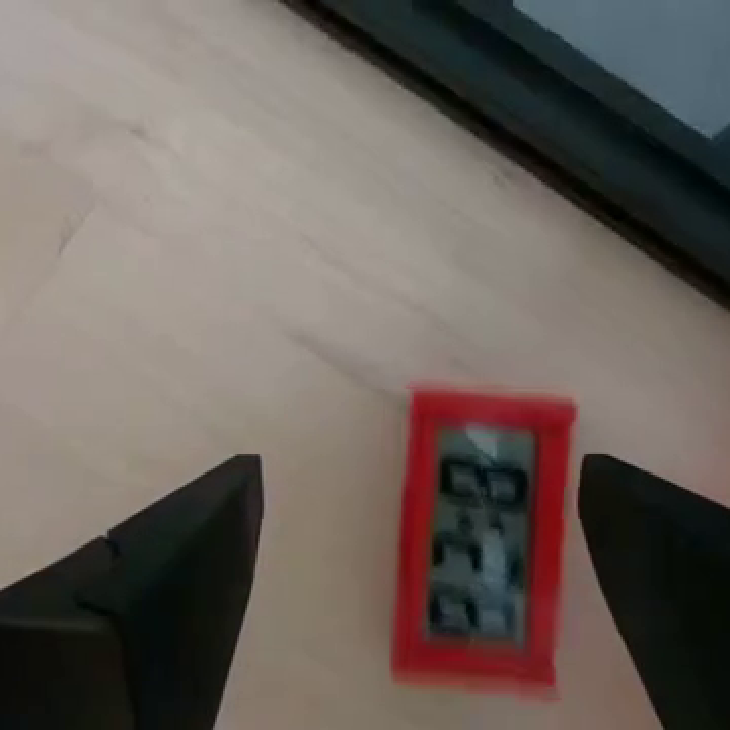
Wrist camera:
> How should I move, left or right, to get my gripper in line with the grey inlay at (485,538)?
right
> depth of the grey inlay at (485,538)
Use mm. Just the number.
136
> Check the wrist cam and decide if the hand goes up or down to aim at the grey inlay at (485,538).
down
